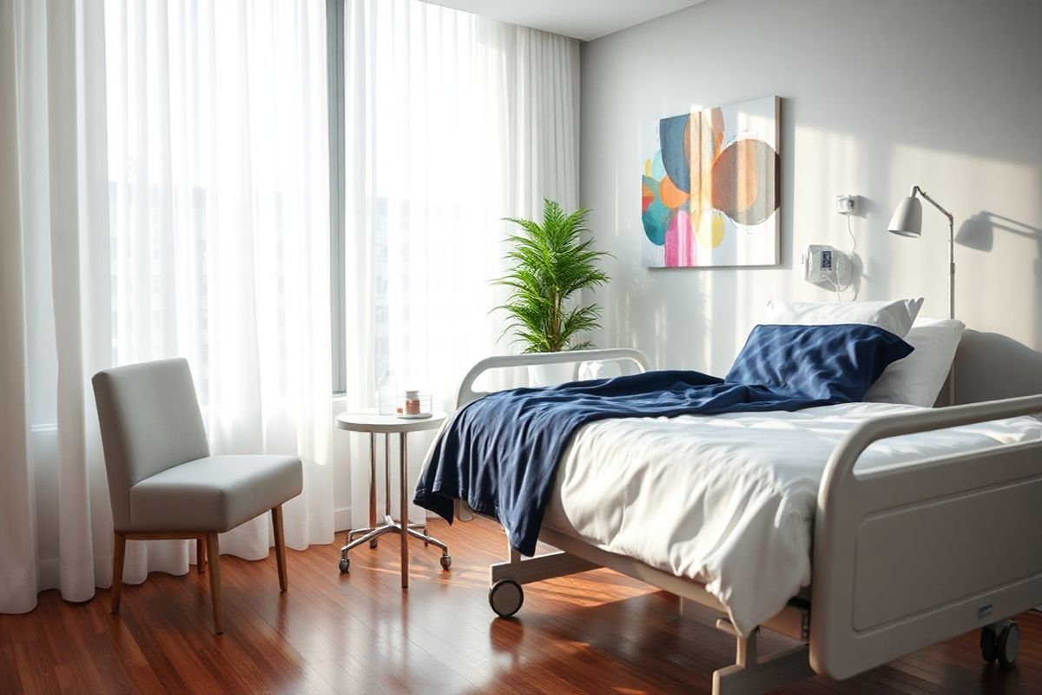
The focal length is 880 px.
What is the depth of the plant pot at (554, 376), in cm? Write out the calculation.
Edge pixels: (528, 377), (575, 372)
Physical size: about 23.5 cm
Size in the image = sqrt((575 - 528)^2 + (377 - 372)^2) = 47 px
Depth = focal length * physical size / size in the image = 880 * 23.5 / 47 = 440.0 cm
